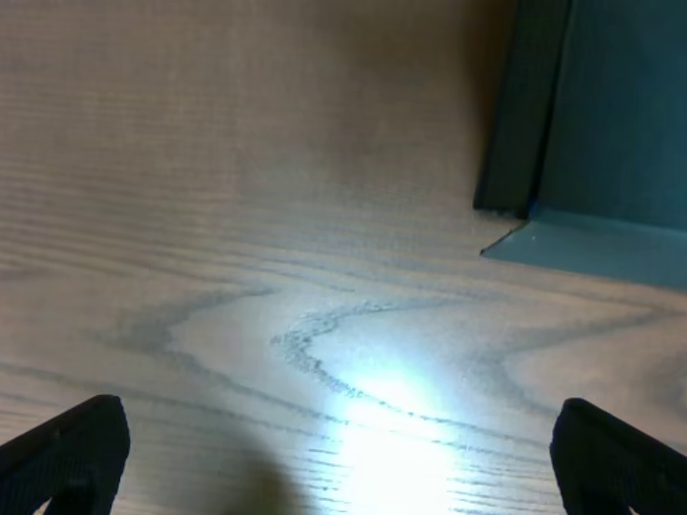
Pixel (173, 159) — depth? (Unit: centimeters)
26.4 centimeters, roughly.
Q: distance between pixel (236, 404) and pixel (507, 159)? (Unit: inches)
Looks like 8.2 inches.
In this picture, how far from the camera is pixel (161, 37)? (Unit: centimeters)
Its depth is about 25.5 centimeters.
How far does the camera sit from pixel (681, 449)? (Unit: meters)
I'd estimate 0.263 meters.
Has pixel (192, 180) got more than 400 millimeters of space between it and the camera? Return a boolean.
False
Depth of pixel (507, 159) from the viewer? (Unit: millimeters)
Roughly 246 millimeters.
